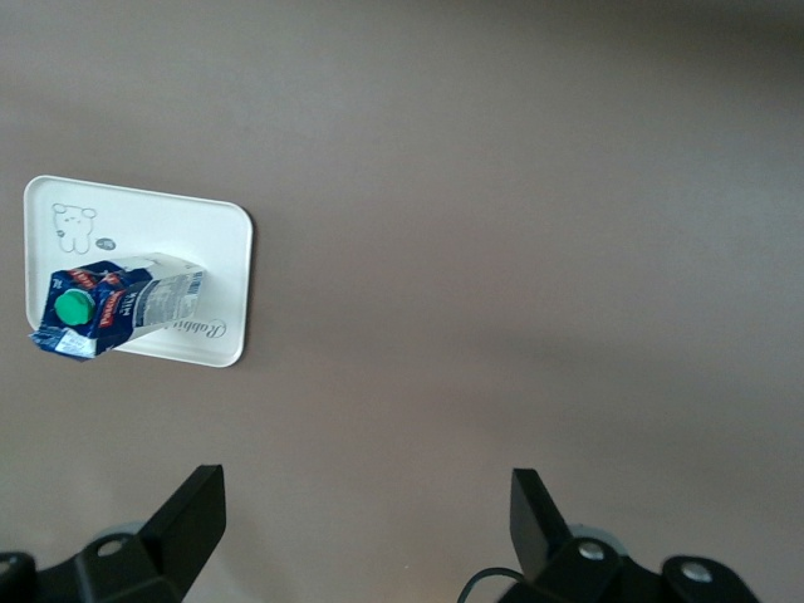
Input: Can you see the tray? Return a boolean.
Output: true
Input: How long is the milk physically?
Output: Physically, the milk is about 19.2 cm in length.
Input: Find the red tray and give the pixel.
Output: I can't find the red tray in this picture.
